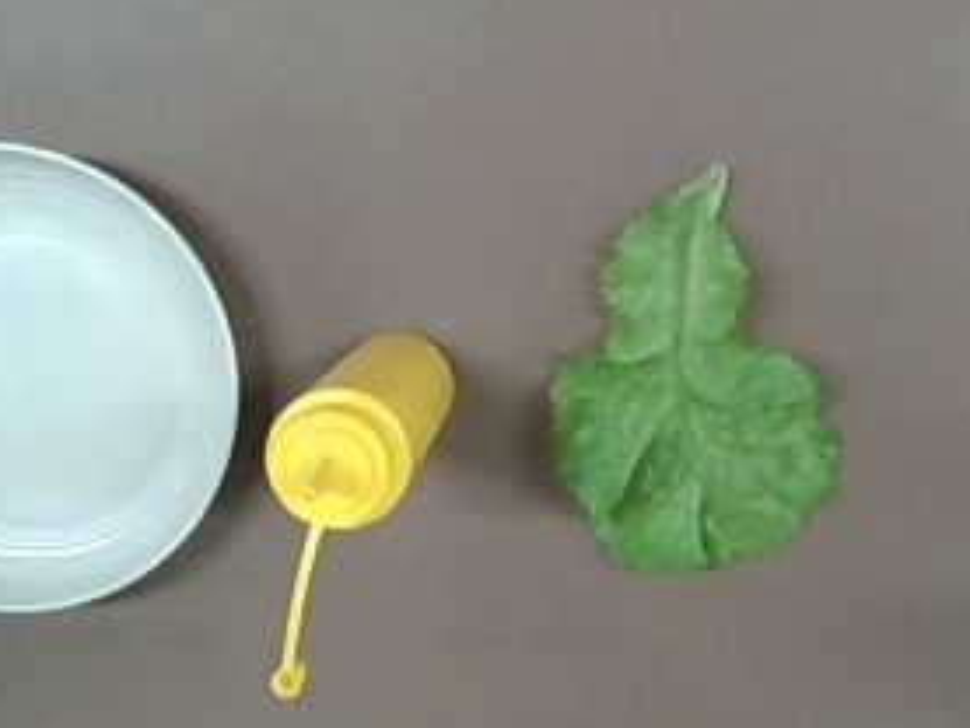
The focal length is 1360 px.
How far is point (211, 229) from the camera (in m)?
0.573
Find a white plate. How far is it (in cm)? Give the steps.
Location: (1, 355)
Edges: (1, 145), (1, 610)
Size in the image = 610 - 145 = 465 px
Actual size ≈ 19.8 cm
Depth = focal length * actual size / size in the image = 1360 * 19.8 / 465 = 57.9 cm
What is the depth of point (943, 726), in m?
0.599
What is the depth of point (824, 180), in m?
0.565
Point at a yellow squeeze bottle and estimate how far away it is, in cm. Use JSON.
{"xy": [351, 442], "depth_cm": 42.9}
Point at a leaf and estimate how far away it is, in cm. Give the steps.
Location: (691, 432)
Edges: (615, 254), (743, 554)
Size in the image = sqrt((743 - 615)^2 + (554 - 254)^2) = 326 px
Actual size ≈ 13.9 cm
Depth = focal length * actual size / size in the image = 1360 * 13.9 / 326 = 58.0 cm
